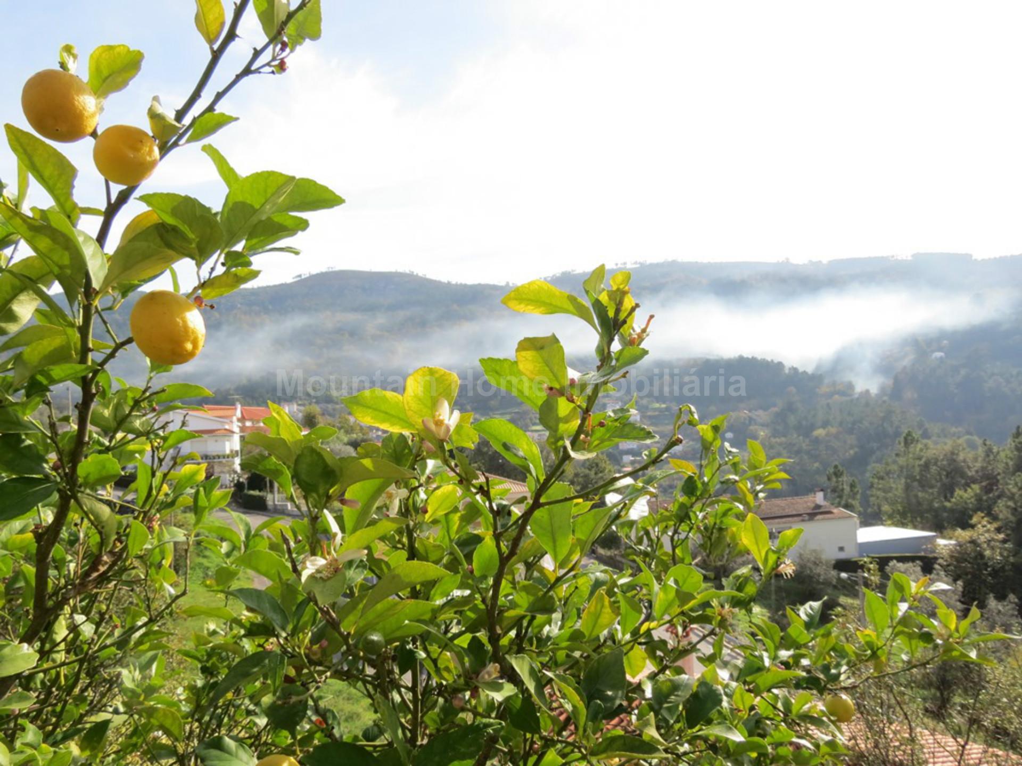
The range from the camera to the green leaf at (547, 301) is 66.9 centimetres.
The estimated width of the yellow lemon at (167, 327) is 6.7 centimetres.
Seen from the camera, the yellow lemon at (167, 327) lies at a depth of 65.9 centimetres.
